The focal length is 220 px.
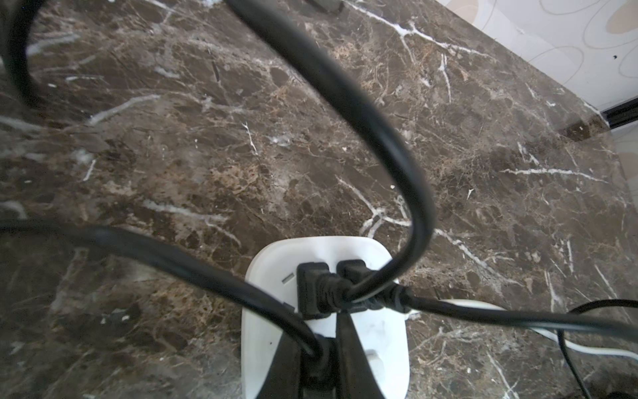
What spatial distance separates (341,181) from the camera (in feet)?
0.608

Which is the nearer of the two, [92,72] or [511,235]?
[92,72]

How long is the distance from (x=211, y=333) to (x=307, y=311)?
2.42 inches

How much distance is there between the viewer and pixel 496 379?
193mm

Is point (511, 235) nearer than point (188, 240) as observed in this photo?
No

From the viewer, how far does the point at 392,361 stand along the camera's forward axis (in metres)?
0.132

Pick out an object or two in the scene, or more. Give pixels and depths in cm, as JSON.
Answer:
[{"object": "held plug", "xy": [322, 362], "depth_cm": 6.7}]

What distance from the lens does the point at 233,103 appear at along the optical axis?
0.168 meters

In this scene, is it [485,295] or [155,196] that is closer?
[155,196]

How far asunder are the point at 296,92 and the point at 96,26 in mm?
137

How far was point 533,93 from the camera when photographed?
0.351 meters

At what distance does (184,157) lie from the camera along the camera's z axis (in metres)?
0.147

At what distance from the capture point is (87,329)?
11.1cm

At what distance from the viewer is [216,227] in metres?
0.144

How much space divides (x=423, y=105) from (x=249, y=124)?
0.193 meters

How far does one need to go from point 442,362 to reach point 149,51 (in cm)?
30.9

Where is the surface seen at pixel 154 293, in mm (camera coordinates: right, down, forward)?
(-90, 49, 124)

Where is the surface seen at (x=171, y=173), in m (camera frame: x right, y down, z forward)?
(-0.092, -0.016, 0.142)
